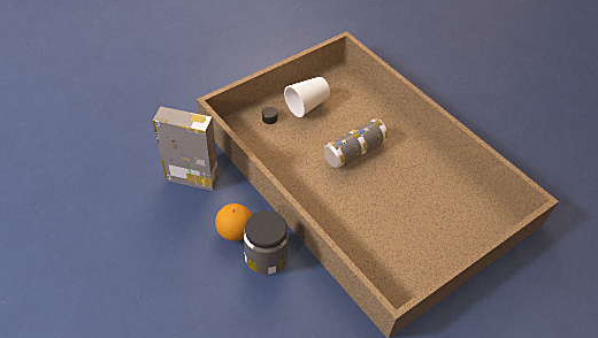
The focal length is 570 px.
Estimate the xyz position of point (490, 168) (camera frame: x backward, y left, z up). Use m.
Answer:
(-1.139, -0.376, 0.001)

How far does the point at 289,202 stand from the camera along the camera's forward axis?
1024 mm

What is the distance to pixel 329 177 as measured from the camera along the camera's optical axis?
115.4cm

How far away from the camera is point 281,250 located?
0.959 metres

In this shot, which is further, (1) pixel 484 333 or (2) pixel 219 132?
(2) pixel 219 132

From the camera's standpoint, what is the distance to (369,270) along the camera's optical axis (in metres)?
1.019

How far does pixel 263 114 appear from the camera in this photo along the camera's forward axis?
123.1 centimetres

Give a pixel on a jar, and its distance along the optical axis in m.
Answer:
(266, 242), 0.937 m

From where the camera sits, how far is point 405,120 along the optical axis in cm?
127.0

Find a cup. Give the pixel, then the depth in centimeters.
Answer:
(308, 95), 121.9 centimeters

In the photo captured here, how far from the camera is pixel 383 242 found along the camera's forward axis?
106.0 centimetres

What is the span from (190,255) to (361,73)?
0.605 metres

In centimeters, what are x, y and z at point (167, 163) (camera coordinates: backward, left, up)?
(-109.1, 25.1, 1.0)

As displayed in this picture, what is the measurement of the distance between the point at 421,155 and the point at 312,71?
33.0cm

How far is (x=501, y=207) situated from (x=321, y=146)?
378mm

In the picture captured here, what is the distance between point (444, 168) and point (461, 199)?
82 mm

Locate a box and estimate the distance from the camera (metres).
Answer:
[186,147], 1.041 metres

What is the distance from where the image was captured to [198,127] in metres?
1.000

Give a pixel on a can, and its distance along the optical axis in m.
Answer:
[355,143], 1.151 m
